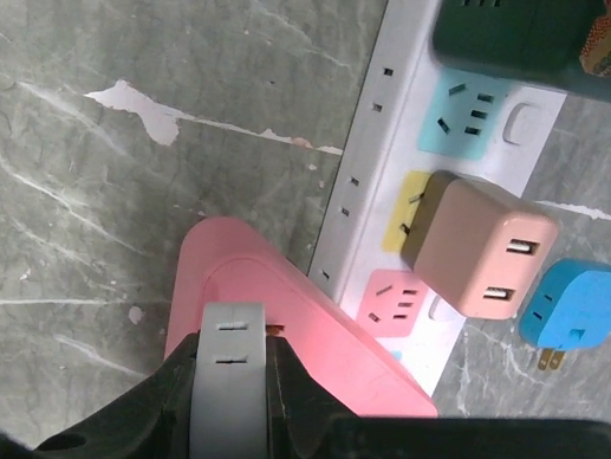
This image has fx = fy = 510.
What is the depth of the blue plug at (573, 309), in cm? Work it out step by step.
Actual span ≈ 7.5 cm
Edge pixels: (540, 368), (601, 262)
Apparent span = sqrt((601 - 540)^2 + (368 - 262)^2) = 122 px
Depth = focal length * actual span / apparent span = 510 * 7.5 / 122 = 31.4 cm
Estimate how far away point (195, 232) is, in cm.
17.9
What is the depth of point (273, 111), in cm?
19.7
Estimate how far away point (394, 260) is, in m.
0.213
